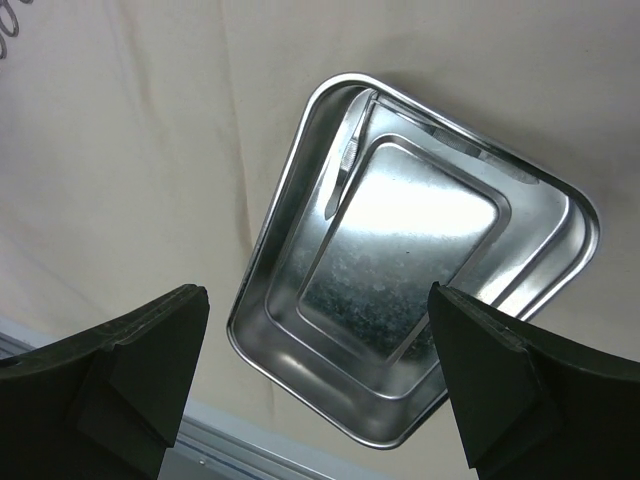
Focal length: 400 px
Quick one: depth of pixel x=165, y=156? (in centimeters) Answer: 32.8
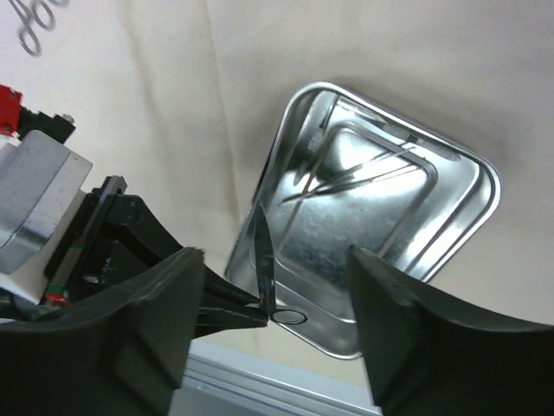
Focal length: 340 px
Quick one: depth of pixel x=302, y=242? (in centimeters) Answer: 35.0
